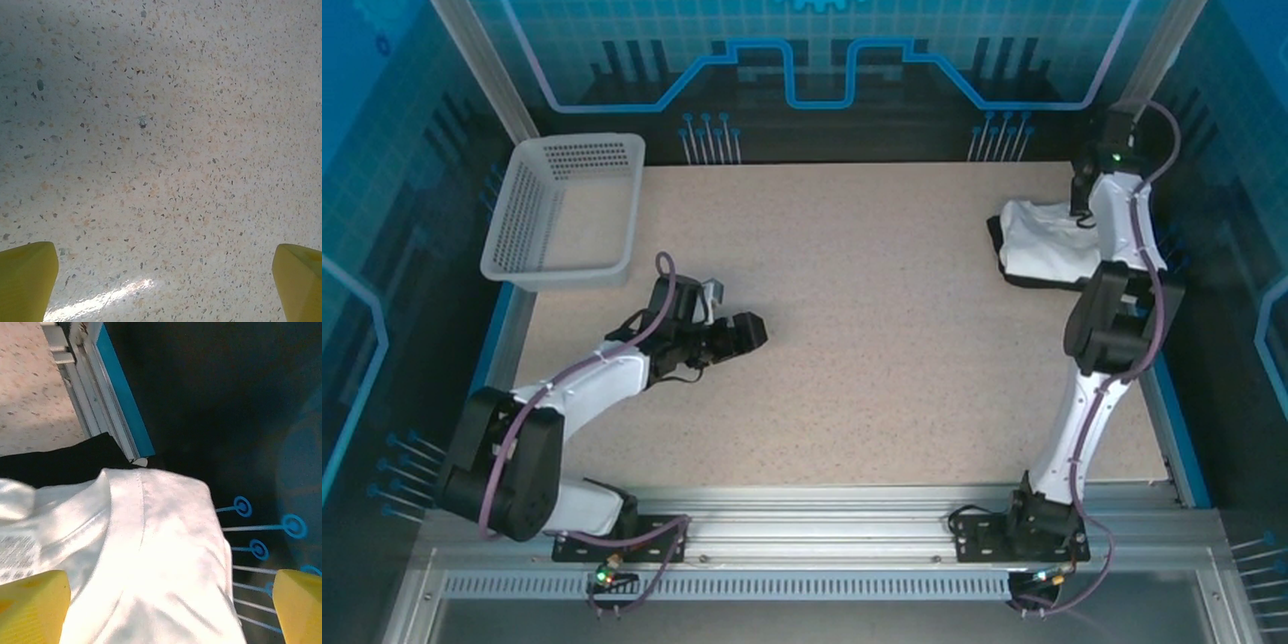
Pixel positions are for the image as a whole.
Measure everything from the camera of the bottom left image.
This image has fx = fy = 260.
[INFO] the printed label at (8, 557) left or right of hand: left
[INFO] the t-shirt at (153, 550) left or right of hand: left
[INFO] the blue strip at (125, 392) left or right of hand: left
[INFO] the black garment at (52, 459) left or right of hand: left
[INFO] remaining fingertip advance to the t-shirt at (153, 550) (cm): 6
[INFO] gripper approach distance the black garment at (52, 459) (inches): 5
